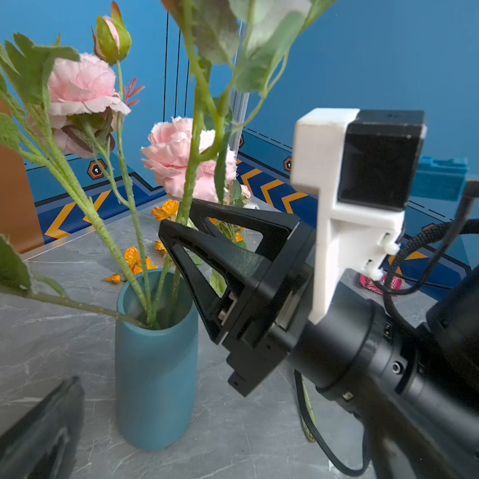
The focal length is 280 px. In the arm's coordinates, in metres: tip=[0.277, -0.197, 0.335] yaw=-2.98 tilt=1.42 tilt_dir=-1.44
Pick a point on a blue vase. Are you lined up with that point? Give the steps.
Blue vase: at (155, 355)
Going straight down, the gripper lands: below the picture
Error right in the picture ≈ -0.034 m
Error up in the picture ≈ 0.093 m
Picture right, in the arm's axes = (cos(yaw), sin(yaw)) = (cos(-2.98), sin(-2.98)) = (-0.987, -0.161)
Picture up, in the arm's axes = (-sin(yaw), cos(yaw)) = (0.161, -0.987)
Move = error right × picture right + error up × picture up = -0.034 × (-0.987, -0.161) + 0.093 × (0.161, -0.987) = (0.049, -0.086) m
New position = tip + move = (0.277, -0.197) + (0.049, -0.086) = (0.326, -0.283) m
Length of the move = √(0.049² + (-0.086)²) = 0.099 m
Lined up (within 0.02 m)? 0.099 ≥ 0.02, so no
